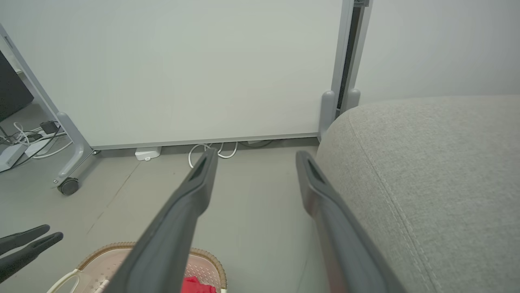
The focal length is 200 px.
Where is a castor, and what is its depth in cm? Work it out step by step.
Pixel: (67, 185)
Endpoints: (62, 193), (77, 179)
Size in pixels = sqrt((77 - 62)^2 + (193 - 179)^2) = 21 px
True size: about 6.7 cm
Depth = focal length * true size / size in pixels = 200 * 6.7 / 21 = 63.8 cm
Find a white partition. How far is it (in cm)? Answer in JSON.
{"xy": [203, 69], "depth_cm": 59.7}
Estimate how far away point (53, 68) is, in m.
0.59
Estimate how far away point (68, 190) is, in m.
0.69
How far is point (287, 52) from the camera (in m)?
0.56
